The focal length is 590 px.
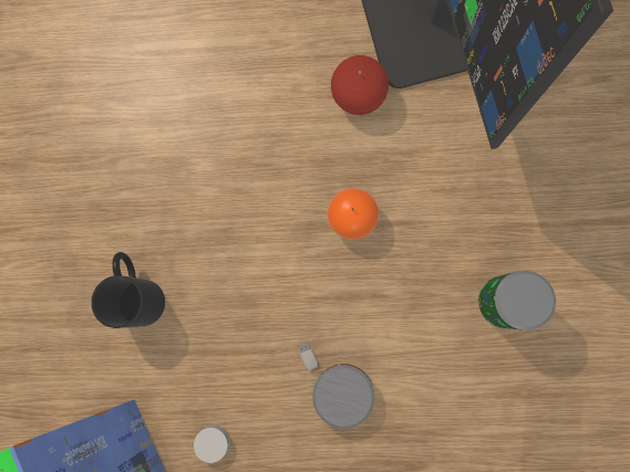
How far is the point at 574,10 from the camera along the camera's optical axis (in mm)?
428

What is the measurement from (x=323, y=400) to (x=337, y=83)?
1.441 feet

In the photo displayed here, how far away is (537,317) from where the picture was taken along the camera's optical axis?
725mm

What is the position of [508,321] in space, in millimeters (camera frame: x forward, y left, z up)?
(728, -239, -105)

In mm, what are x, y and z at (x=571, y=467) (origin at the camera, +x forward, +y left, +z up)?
(803, -351, -316)

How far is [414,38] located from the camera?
2.913ft

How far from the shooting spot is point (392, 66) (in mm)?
884

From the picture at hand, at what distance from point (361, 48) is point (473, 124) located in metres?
0.204

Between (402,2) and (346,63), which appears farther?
(402,2)

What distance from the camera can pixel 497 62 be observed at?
2.021 ft

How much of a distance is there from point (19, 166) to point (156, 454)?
0.484m

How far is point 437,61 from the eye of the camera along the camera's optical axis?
881mm

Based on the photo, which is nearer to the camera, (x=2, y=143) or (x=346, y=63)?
(x=346, y=63)

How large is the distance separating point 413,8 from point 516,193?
31.8 cm

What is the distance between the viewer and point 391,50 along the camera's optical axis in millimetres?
888

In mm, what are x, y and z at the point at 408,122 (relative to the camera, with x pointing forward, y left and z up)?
(882, -138, 169)

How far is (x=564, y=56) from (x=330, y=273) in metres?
0.475

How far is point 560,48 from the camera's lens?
46.4 centimetres

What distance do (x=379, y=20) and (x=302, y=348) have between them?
1.646 ft

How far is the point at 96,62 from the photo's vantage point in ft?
3.051
